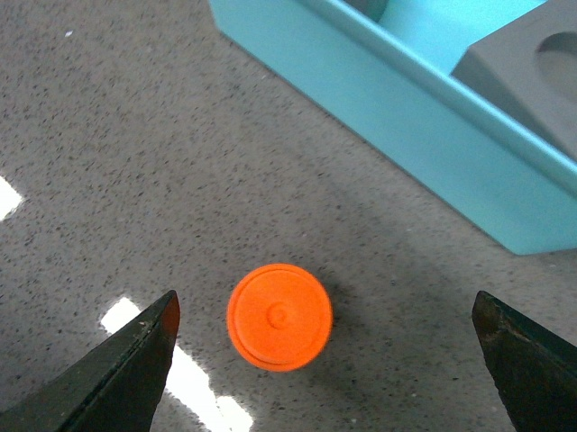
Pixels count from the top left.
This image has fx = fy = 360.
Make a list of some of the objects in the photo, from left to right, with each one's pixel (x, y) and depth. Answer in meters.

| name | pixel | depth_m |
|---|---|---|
| orange bottle cap | [279, 318] | 0.152 |
| light blue plastic bin | [389, 80] | 0.195 |
| dark gray box | [526, 68] | 0.196 |

